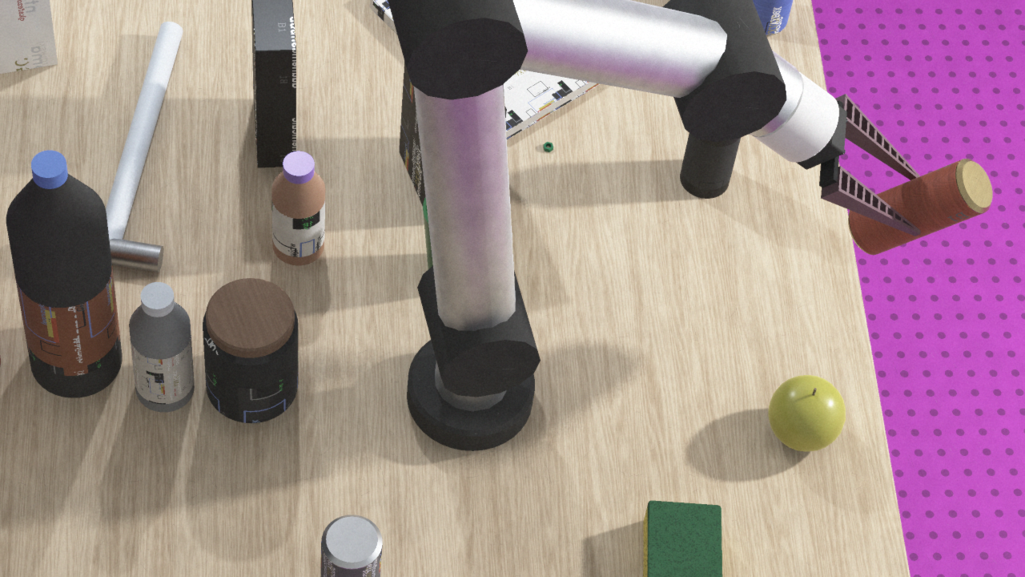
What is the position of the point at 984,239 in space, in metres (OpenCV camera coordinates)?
(0.686, -0.072, 3.386)

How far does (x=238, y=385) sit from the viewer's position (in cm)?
217.5

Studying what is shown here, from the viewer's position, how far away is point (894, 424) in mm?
3194

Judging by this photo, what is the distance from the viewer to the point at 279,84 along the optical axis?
90.56 inches

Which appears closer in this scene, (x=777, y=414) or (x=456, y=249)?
(x=456, y=249)

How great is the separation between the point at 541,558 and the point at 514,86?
555 mm

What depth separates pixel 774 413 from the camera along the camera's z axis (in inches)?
87.91

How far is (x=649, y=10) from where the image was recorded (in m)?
1.919

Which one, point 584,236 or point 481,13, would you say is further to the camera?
point 584,236

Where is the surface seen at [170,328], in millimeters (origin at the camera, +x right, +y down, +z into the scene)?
(-314, 36, 2137)

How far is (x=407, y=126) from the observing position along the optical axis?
93.24 inches

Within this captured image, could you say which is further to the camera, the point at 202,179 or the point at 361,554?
the point at 202,179

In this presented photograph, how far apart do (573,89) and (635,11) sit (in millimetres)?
580

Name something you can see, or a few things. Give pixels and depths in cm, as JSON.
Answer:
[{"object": "hammer", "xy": [138, 155], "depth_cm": 237.7}, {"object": "bottle", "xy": [298, 211], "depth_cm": 226.7}]

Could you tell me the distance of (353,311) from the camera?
2.317 meters

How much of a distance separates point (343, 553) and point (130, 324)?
0.319 m

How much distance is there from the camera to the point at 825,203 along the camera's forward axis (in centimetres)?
243.9

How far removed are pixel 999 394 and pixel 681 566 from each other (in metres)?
1.216
